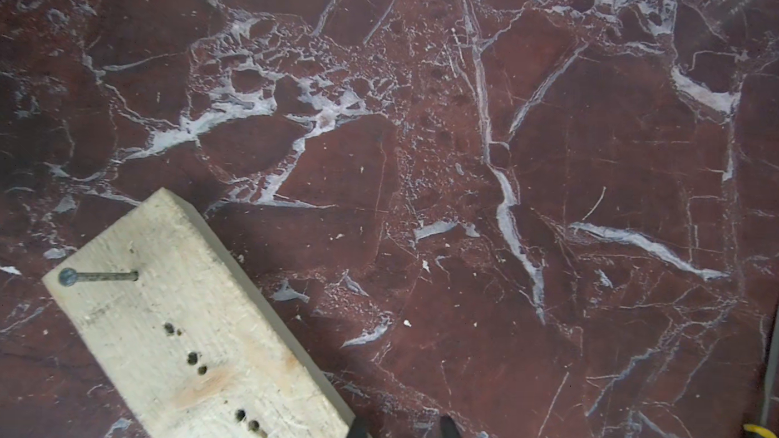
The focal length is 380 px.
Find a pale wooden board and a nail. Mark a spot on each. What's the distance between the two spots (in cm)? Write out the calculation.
Pale wooden board: pixel (196, 292), depth ≈ 21.8 cm
Nail: pixel (70, 276), depth ≈ 21.2 cm
Offset across the image ≈ 6.9 cm
Depth offset = 21.8 − 21.2 = 0.6 cm
Total distance = √(offset across the image² + depth offset²) = √(6.9² + 0.6²) = 6.9 cm
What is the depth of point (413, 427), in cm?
24.9
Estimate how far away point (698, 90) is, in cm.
33.2
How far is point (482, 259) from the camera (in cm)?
27.9
